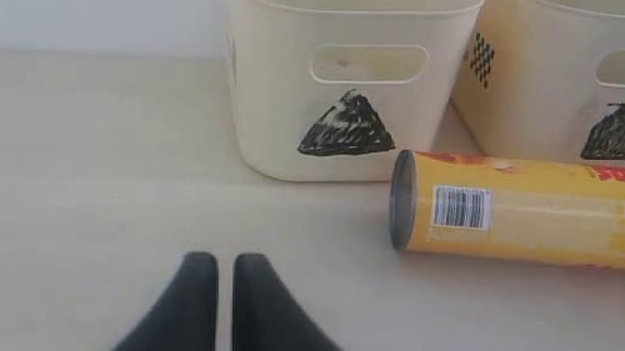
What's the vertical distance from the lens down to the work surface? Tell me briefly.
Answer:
It's 273 mm up.
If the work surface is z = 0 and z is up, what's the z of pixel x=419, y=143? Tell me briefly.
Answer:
Its height is 35 mm.
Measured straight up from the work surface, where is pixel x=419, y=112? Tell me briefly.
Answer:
Its height is 65 mm.
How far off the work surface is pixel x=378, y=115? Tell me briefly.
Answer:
It's 64 mm up.
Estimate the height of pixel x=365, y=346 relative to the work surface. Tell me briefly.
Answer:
Its height is 0 mm.
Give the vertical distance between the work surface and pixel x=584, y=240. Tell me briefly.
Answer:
Its height is 45 mm.
